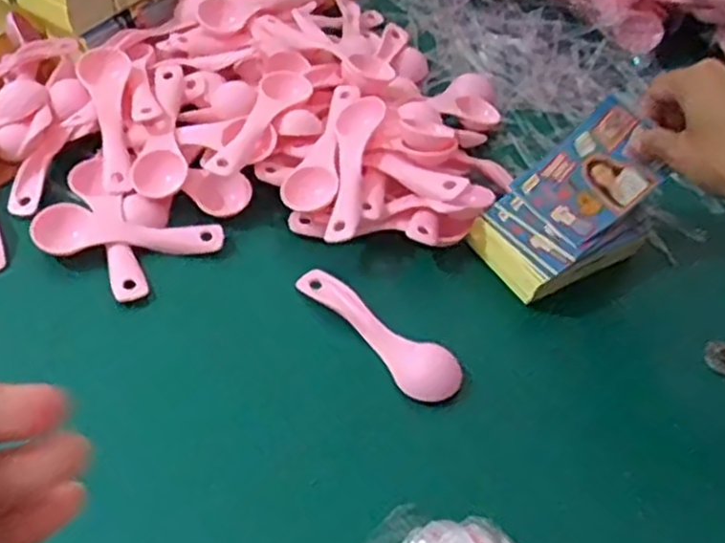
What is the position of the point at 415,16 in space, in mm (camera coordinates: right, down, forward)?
(46, -226, 663)

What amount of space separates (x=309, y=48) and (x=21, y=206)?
0.753 ft

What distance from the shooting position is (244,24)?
1.808ft

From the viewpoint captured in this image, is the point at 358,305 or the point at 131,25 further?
the point at 131,25

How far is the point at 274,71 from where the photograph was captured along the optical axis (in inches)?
21.37

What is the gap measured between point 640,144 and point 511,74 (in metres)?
0.201

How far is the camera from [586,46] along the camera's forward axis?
0.661m

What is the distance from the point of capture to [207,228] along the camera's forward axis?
0.467 meters

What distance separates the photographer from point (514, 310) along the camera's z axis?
48.7 centimetres

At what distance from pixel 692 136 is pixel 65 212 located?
1.165 feet

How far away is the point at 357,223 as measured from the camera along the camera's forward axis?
454mm

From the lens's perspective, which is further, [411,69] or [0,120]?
[411,69]

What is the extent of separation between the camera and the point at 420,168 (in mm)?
476

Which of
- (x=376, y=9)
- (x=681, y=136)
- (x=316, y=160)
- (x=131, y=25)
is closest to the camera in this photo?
(x=681, y=136)

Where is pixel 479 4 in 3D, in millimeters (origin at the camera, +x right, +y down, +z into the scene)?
(106, -243, 684)

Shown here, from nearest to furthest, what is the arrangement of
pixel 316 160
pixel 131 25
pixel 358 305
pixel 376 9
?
pixel 358 305
pixel 316 160
pixel 131 25
pixel 376 9

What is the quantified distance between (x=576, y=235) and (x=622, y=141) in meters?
0.070

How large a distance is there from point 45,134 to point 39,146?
0.051 ft

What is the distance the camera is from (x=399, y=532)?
37.0cm

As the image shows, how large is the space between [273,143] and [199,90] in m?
0.076

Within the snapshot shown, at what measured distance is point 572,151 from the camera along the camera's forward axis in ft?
1.586

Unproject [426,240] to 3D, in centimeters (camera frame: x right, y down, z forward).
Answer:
(3.8, -1.9, 46.2)
